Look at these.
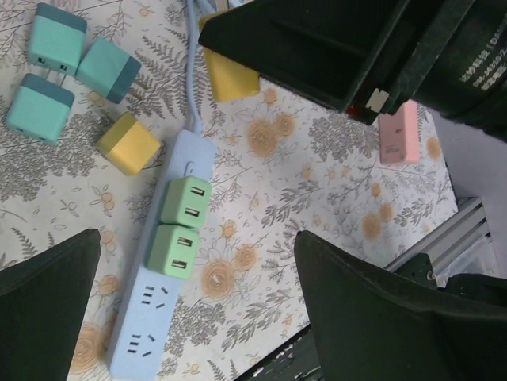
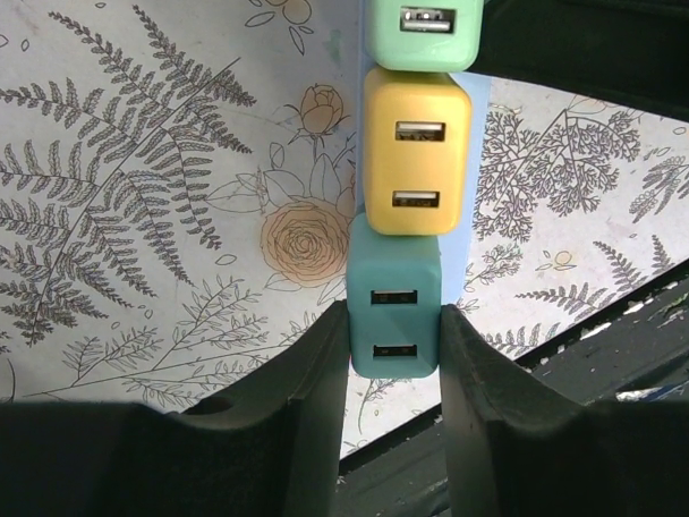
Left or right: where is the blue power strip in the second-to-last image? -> Left
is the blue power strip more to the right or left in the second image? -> Right
